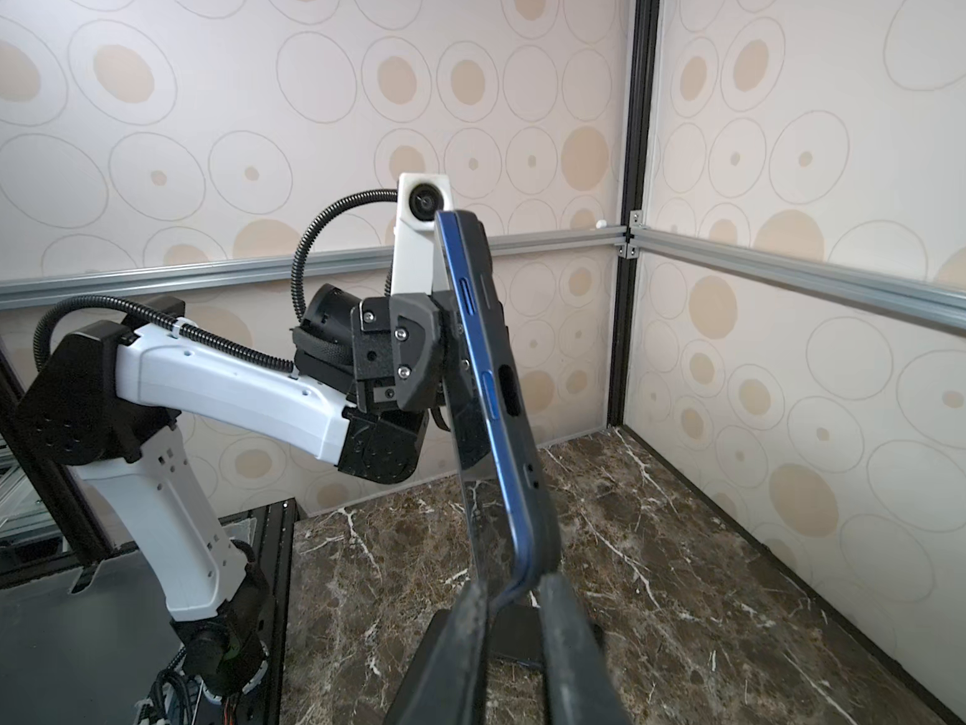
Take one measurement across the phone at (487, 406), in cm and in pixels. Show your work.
Physical size ≈ 14.0 cm
Opposite edges: (440, 211), (531, 588)
Size in the image = √((531 - 440)² + (588 - 211)²) = 388 px
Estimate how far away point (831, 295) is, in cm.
55.7
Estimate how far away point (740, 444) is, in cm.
73.1
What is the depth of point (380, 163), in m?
0.668
